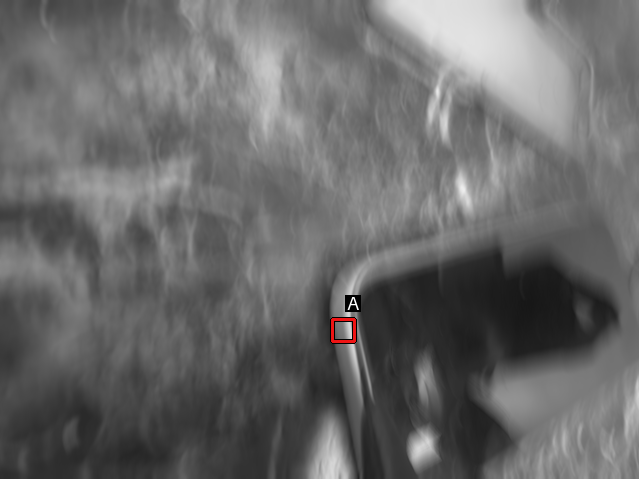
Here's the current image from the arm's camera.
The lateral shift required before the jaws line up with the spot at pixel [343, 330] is 6 millimetres to the right.
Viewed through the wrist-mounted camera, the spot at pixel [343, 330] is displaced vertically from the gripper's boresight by 16 millimetres up.
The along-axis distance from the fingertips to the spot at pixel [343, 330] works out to 15 millimetres.
